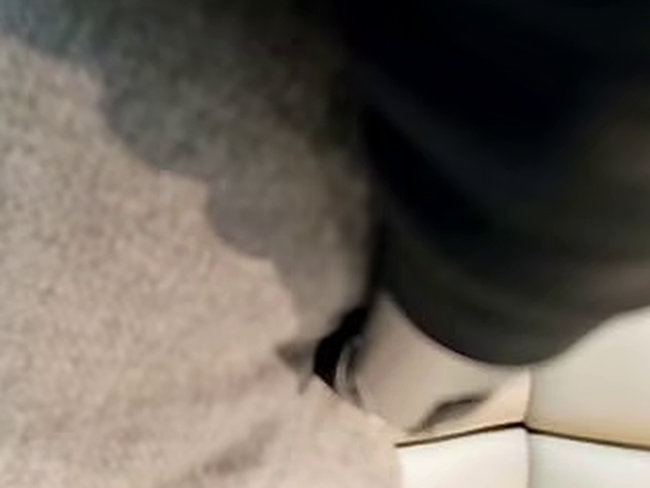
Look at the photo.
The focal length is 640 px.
What is the depth value of the point at (208, 117)? Use a full sentence. Answer: Relative to the camera, the point at (208, 117) sits at a depth of 7.8 centimeters.
Determine whether the point at (564, 454) or the point at (169, 56) is closer to the camera. Use a full sentence. Answer: Checking the point at (564, 454) against the point at (169, 56), the one with less depth is the point at (169, 56).
How far would I have to move to get from the point at (593, 429) to the point at (187, 206) in a straight line? Use a full sentence. Answer: Measured in 3D, the distance from the point at (593, 429) to the point at (187, 206) is 92.1 centimeters.
